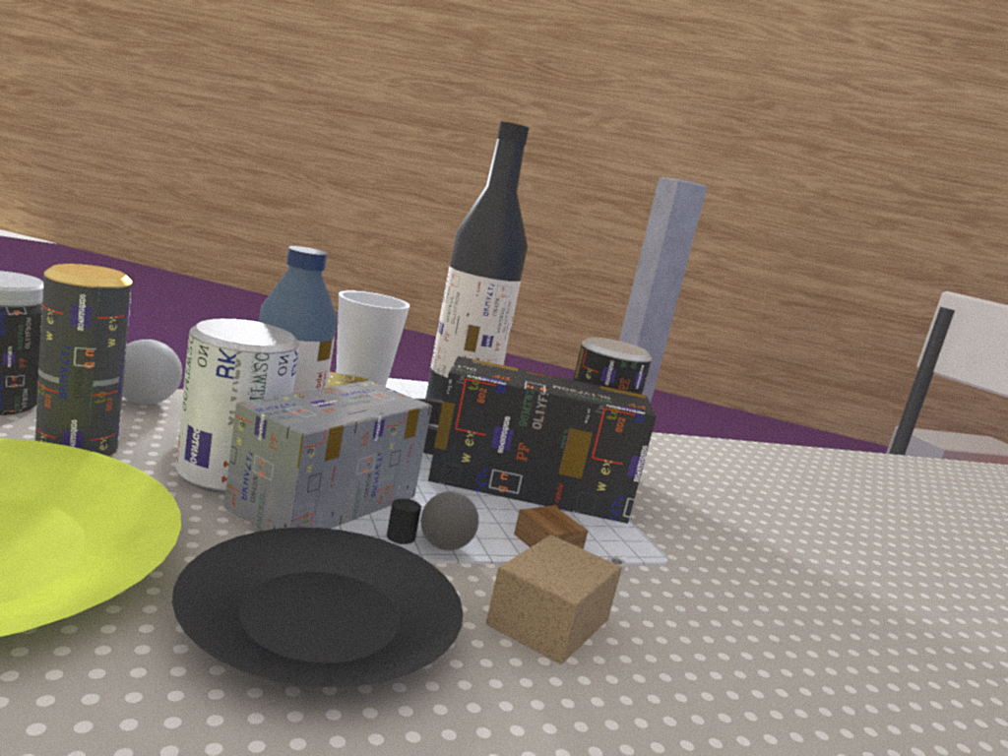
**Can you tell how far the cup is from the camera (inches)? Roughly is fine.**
31

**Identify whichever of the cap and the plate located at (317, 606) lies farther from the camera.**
cap

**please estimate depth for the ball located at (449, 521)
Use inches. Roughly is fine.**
20

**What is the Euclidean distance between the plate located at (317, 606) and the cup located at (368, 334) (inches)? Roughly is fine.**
16

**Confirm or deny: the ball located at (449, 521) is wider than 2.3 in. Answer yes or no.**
no

